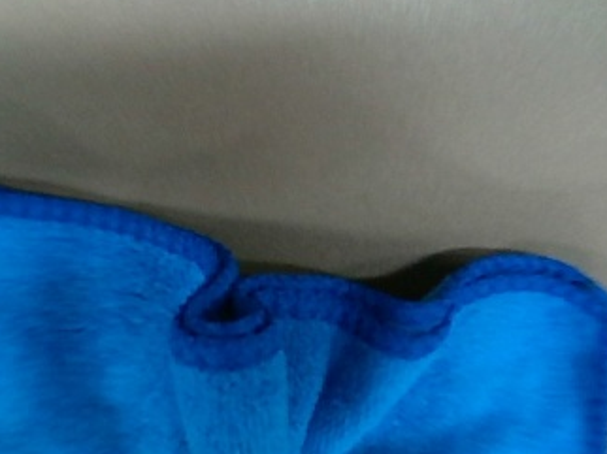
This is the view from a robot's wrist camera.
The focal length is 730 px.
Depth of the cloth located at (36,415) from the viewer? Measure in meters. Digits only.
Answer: 0.166
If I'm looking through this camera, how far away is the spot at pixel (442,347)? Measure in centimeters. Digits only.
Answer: 15.6
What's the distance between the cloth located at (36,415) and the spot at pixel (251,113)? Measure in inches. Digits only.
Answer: 3.3
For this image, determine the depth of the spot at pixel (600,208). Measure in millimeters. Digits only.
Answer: 163
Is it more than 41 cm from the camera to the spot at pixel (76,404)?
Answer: No.
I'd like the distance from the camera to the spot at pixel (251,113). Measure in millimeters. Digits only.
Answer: 156
